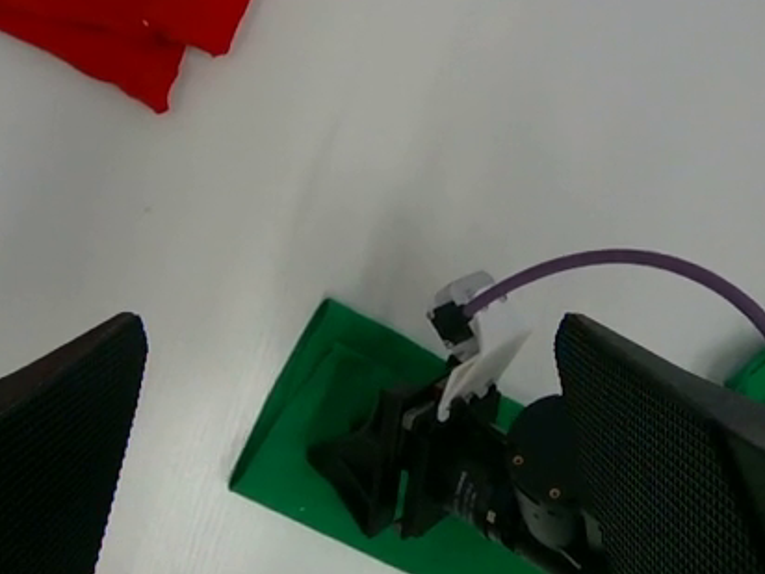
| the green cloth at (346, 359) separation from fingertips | 38.1 centimetres |
